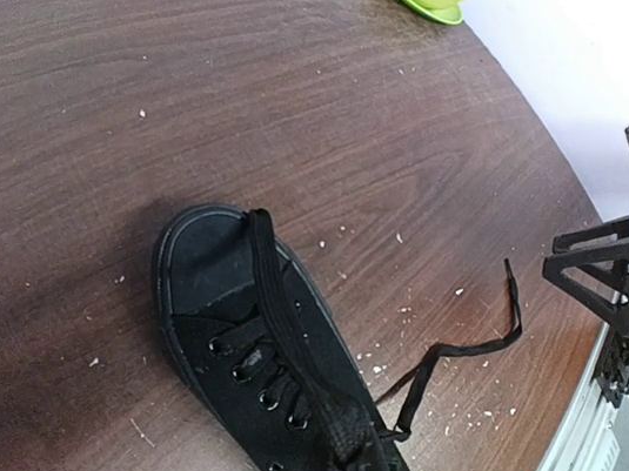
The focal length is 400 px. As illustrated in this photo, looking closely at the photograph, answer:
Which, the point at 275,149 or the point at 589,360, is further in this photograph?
the point at 589,360

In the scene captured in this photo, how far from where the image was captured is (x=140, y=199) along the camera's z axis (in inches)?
8.73

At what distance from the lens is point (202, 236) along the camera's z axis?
18.7cm

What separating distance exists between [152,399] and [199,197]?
0.401 feet

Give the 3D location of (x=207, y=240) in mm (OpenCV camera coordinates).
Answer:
(-52, 2, 187)

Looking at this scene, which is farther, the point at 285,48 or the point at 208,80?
the point at 285,48

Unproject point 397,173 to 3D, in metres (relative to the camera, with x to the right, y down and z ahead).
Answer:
(0.069, -0.052, 0.322)

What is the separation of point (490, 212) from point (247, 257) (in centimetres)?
26.9

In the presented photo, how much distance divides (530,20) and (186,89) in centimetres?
54.8

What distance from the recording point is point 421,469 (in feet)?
0.759

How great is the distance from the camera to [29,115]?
204mm

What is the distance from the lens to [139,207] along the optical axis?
220mm

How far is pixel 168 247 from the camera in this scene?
0.181 meters

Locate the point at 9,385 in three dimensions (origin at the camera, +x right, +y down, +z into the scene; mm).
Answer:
(-158, 76, 153)

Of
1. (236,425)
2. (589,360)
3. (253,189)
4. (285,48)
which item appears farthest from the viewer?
(589,360)

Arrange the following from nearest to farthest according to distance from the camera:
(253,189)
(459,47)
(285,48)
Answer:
(253,189), (285,48), (459,47)

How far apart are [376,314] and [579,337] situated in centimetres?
27.5

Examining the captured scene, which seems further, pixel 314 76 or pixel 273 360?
pixel 314 76

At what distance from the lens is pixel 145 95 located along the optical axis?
0.247 metres

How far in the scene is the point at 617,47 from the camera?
1.366ft

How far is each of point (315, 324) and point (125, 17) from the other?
0.277 meters

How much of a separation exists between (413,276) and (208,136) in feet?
0.586

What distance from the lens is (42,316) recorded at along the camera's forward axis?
17.4cm
